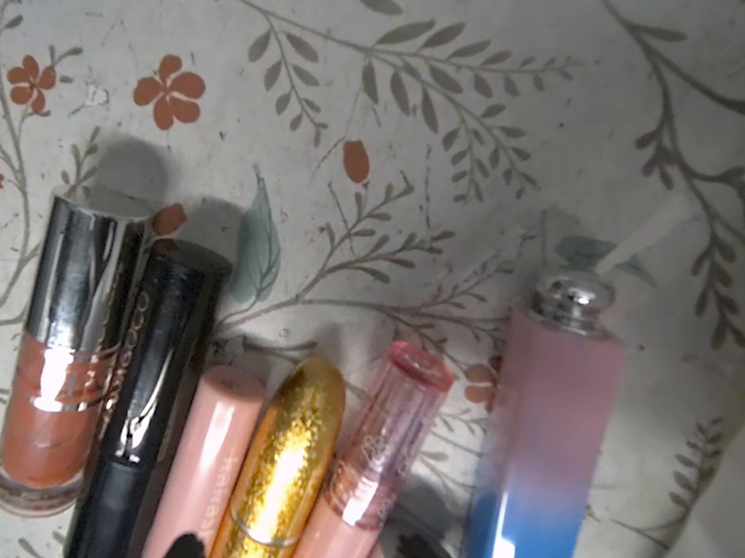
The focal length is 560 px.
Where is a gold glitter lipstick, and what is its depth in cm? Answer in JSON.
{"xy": [276, 495], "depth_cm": 13.8}
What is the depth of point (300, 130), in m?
0.138
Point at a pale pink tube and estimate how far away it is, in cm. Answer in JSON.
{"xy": [198, 454], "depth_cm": 13.9}
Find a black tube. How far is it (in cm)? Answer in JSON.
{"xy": [148, 410], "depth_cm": 13.5}
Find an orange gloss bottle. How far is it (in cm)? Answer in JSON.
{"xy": [62, 366], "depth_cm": 13.4}
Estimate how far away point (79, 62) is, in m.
0.140
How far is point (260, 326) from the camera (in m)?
0.147
